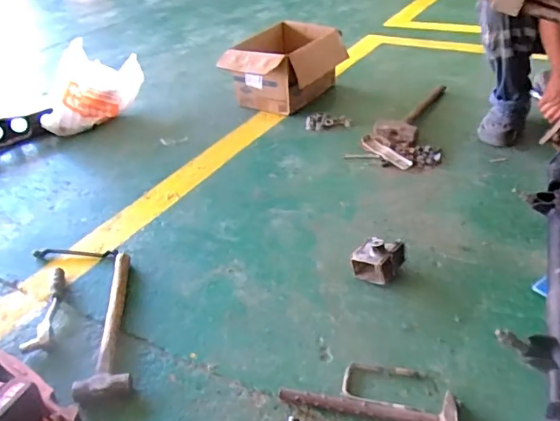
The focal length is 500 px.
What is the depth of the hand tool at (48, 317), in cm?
112.5
